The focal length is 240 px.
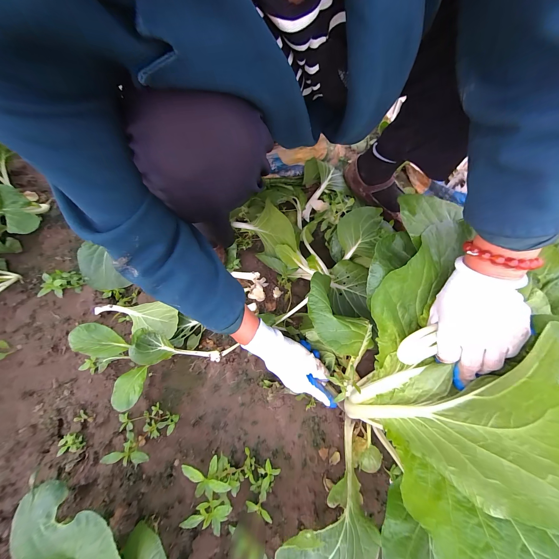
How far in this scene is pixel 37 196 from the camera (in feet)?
2.080

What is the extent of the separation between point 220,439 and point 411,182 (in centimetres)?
73.1

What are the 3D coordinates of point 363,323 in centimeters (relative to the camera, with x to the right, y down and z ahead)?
(12.9, 6.8, 37.7)

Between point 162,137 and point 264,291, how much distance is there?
374 millimetres

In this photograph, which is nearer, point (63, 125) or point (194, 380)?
point (63, 125)

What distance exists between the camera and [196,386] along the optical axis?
464mm

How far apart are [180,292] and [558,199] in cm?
38.5

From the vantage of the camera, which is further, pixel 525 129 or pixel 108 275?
pixel 108 275

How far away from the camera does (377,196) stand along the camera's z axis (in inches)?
21.72

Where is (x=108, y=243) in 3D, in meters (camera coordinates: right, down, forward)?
(-0.168, -0.035, 0.240)

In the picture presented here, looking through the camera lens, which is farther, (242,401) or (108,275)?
(108,275)

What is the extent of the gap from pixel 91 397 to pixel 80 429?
0.168 feet

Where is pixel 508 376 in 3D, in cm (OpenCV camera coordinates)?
(23.8, 10.0, 25.4)

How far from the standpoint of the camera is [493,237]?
0.844ft

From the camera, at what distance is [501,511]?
0.712 ft

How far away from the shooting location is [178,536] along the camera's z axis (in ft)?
1.237

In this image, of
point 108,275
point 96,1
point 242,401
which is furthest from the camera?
point 108,275

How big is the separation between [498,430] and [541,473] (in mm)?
37

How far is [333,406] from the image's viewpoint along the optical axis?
0.419 metres

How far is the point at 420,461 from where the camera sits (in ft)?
0.955

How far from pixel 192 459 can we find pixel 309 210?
21.69 inches

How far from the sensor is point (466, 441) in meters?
0.266

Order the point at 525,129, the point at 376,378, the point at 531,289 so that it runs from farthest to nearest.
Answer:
1. the point at 376,378
2. the point at 531,289
3. the point at 525,129
